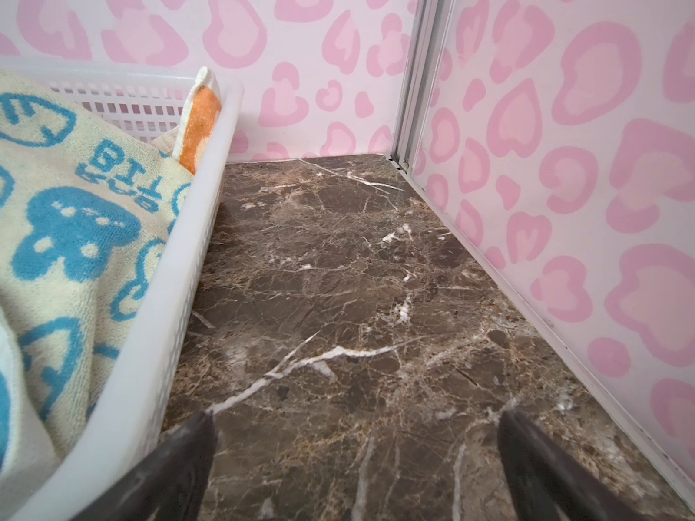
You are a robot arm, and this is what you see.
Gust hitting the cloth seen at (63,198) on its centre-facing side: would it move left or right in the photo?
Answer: Left.
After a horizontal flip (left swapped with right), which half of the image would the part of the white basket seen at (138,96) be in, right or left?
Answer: Right.
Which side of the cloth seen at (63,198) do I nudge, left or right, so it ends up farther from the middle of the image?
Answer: Right.
